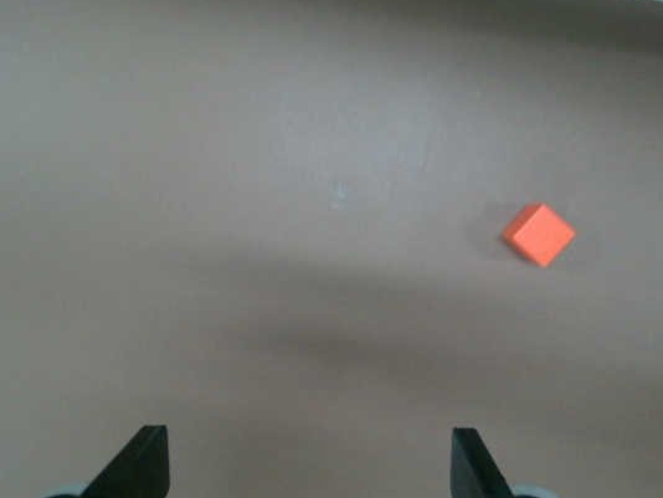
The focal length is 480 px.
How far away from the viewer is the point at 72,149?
0.592 m

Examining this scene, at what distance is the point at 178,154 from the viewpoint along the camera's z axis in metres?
0.582

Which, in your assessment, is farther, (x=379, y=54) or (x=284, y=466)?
(x=284, y=466)

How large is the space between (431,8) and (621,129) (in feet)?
0.840

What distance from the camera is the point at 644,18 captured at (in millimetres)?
523

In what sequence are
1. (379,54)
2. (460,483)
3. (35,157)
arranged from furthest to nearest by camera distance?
(35,157), (379,54), (460,483)

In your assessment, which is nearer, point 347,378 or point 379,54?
point 379,54

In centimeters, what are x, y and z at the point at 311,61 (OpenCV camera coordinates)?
(-2.3, -21.6, 55.7)

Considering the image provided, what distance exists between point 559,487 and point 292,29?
64.6cm

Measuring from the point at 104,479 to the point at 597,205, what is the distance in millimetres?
576

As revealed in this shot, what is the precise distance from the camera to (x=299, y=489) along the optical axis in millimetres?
620

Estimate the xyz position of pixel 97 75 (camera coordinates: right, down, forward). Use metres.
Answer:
(-0.279, -0.207, 0.579)

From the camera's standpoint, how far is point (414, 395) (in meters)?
0.593

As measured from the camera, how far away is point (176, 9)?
562mm

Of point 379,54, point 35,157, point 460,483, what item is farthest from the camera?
point 35,157

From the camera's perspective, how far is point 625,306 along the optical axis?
0.560 metres

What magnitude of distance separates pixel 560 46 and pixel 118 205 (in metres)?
0.550

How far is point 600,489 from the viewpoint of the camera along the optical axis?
588mm

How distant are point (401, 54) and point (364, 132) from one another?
97 millimetres

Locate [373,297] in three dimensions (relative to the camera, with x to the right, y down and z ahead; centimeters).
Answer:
(5.1, 5.9, 58.3)

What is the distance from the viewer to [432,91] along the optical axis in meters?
0.550

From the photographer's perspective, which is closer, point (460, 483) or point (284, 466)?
point (460, 483)

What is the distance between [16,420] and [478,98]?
2.351 feet
